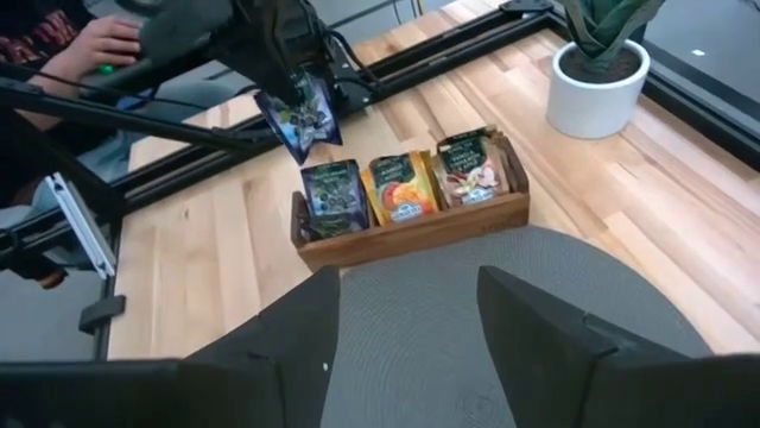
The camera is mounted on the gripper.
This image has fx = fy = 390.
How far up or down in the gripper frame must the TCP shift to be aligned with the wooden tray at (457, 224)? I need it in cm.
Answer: 9.1 cm down
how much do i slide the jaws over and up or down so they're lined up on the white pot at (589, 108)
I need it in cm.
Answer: 22.5 cm to the right; 1.8 cm up
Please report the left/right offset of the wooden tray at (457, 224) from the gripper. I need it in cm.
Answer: 7.2 cm to the right
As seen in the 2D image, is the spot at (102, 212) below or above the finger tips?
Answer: above
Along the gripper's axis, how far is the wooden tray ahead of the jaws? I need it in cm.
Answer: 27.3 cm
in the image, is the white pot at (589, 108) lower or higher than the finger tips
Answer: higher
